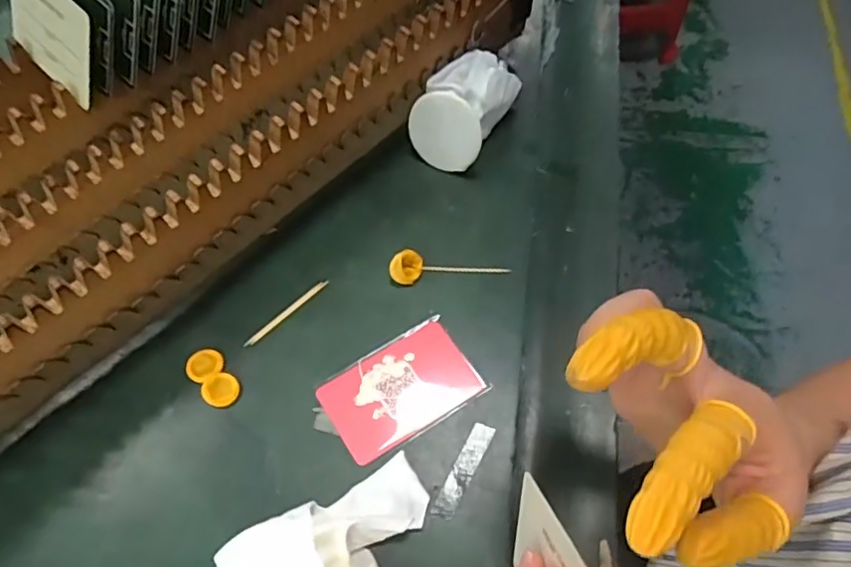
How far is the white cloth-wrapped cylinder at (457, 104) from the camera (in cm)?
39.3
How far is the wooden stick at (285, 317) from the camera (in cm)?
35.4
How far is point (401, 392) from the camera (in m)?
0.334
